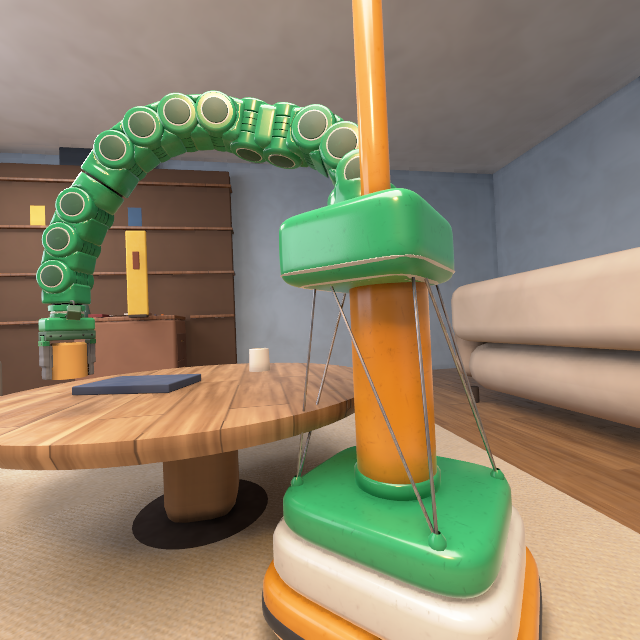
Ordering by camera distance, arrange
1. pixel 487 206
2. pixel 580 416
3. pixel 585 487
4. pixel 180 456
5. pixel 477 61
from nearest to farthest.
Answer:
pixel 180 456 < pixel 585 487 < pixel 580 416 < pixel 477 61 < pixel 487 206

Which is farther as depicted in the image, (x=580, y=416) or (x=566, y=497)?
(x=580, y=416)

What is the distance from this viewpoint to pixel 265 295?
13.449 feet

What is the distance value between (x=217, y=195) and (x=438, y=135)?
257.5cm

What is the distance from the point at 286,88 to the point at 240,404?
9.842ft

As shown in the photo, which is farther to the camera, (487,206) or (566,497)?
(487,206)

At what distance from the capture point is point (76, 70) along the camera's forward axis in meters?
2.562

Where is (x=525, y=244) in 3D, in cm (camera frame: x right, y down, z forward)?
(259.4, -95.3, 418.6)

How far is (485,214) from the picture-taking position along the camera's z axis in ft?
15.326

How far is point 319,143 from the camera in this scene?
2.391 ft

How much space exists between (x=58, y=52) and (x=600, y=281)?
3.700 meters

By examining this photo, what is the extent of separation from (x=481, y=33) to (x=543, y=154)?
2080mm

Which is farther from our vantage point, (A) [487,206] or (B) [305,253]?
(A) [487,206]

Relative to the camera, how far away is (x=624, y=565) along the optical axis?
0.817m

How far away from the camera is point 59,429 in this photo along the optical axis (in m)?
0.658

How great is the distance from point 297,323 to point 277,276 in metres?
0.636

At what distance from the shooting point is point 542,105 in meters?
3.229

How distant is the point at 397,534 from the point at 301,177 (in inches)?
168.67

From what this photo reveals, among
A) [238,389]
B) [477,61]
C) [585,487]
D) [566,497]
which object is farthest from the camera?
[477,61]

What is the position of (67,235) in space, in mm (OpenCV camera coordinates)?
(-548, -183, 720)

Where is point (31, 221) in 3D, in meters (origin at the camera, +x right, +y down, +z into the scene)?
(-3.038, -1.037, 3.493)

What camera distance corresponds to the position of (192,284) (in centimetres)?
376.2

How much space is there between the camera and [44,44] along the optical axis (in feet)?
7.624
